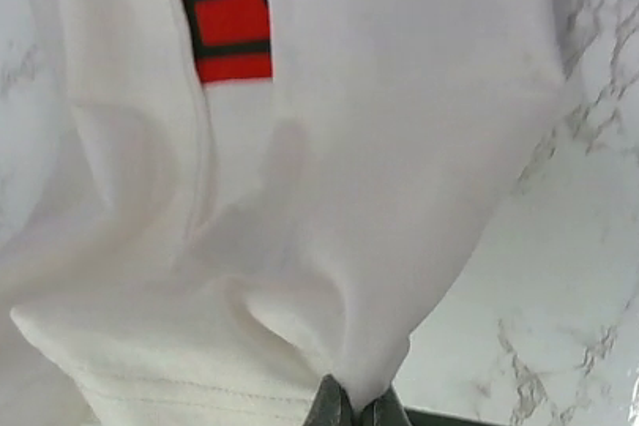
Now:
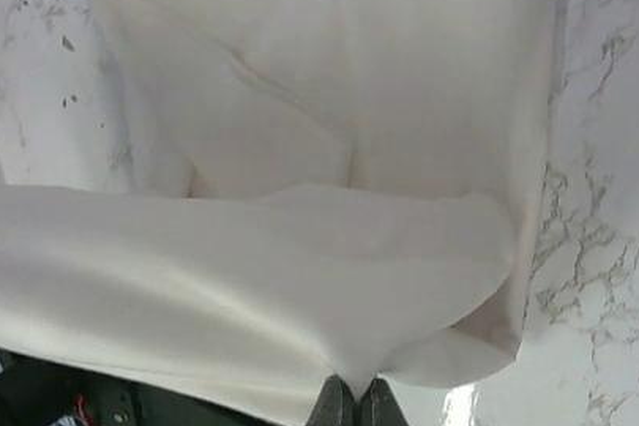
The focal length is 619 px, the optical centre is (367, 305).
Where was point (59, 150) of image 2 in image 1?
out of view
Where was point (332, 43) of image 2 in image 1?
out of view
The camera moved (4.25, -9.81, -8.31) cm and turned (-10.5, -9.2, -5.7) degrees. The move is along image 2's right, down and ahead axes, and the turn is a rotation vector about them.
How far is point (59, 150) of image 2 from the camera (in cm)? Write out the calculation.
In image 1: out of view, so can't triangulate
Depth by eye ≈ 42.9 cm
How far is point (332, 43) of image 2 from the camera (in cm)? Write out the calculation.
In image 1: out of view, so can't triangulate
Depth by eye ≈ 28.6 cm
